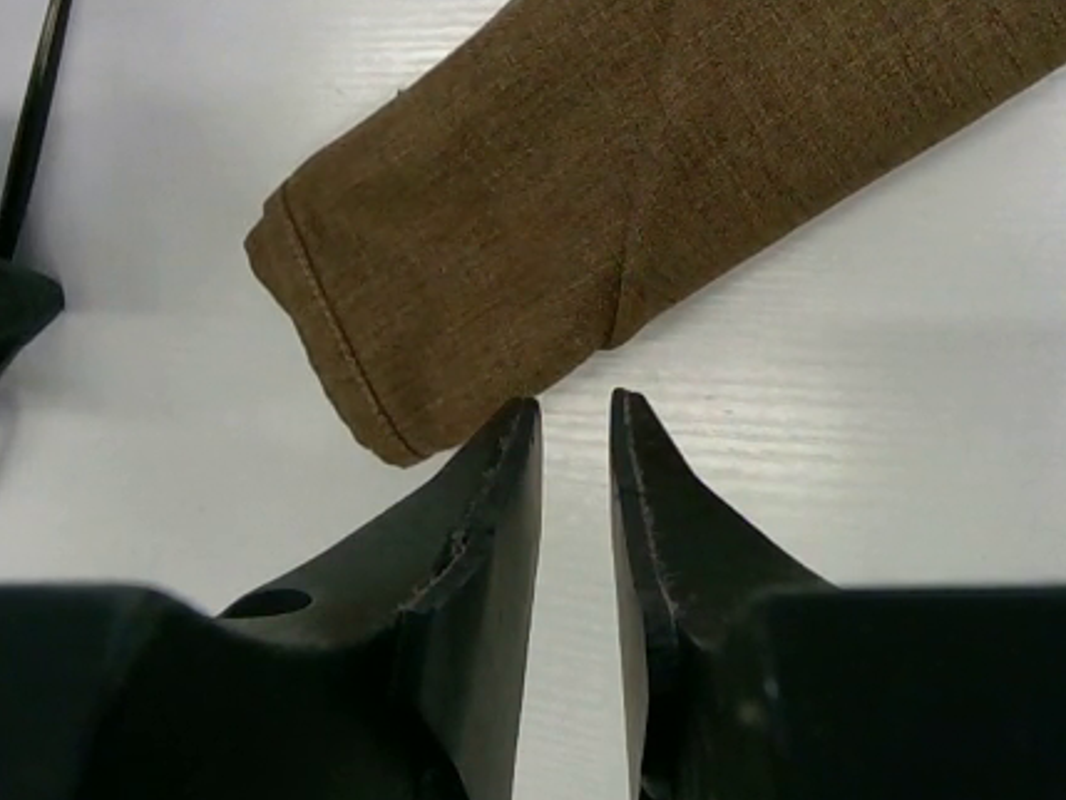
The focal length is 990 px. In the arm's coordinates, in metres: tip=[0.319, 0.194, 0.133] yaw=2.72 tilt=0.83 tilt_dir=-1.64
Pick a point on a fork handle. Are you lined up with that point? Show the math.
Fork handle: at (41, 103)
Going straight down, the gripper lands at: (740, 325)
Error right in the image ~ -0.228 m
Error up in the image ~ 0.066 m
Image right, in the arm's axes = (cos(yaw), sin(yaw)) = (cos(2.72), sin(2.72)) = (-0.912, 0.409)
Image up, in the arm's axes = (-sin(yaw), cos(yaw)) = (-0.409, -0.912)
Move = error right * image right + error up * image up = -0.228 * (-0.912, 0.409) + 0.066 * (-0.409, -0.912) = (0.181, -0.153) m
Target = tip + move = (0.319, 0.194) + (0.181, -0.153) = (0.500, 0.041) m
Length of the move = sqrt(0.181**2 + (-0.153)**2) = 0.237 m
Lined up (within 0.02 m)? 0.237 >= 0.02, so no
